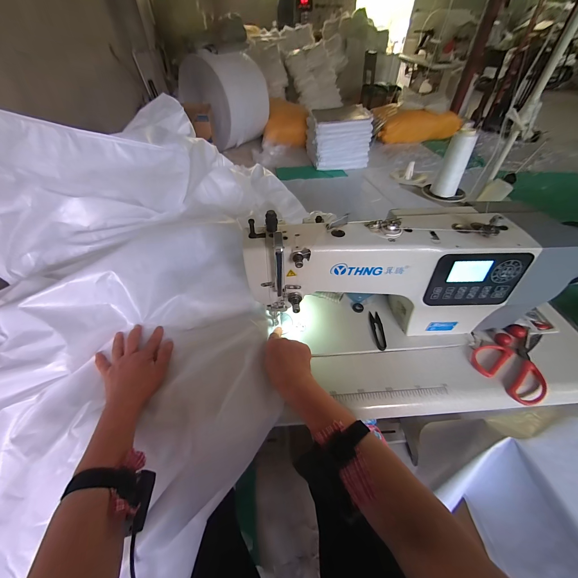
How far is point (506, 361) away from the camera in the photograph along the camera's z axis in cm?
50.6

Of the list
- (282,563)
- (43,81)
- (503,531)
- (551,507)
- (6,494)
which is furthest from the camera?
(43,81)

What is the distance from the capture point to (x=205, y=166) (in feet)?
2.72

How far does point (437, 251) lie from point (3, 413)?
735 millimetres

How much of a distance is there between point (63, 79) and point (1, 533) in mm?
2266

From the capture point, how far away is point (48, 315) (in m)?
0.45

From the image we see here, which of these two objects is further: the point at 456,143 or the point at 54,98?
the point at 54,98

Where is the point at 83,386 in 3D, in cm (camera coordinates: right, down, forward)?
(-37.0, 17.6, 46.8)

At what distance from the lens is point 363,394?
0.47 meters

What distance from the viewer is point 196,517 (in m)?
0.41

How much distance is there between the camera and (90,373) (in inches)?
18.87

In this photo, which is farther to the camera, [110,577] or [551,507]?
[551,507]

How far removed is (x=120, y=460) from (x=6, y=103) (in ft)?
5.92

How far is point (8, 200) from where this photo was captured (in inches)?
29.62

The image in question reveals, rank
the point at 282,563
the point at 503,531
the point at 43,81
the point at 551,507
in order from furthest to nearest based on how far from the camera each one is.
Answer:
the point at 43,81 → the point at 282,563 → the point at 503,531 → the point at 551,507

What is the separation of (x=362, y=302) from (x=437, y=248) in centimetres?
24.8

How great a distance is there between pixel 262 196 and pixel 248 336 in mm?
908

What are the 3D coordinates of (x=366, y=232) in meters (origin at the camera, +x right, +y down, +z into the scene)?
(0.126, -0.092, 0.421)

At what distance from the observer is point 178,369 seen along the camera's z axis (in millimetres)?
484

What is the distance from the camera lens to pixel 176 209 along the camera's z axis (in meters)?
0.84

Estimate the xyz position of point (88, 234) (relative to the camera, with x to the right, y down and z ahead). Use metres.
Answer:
(-0.539, -0.147, 0.700)

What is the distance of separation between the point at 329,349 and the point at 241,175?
0.80 metres

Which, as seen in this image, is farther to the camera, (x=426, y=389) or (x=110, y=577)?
(x=426, y=389)
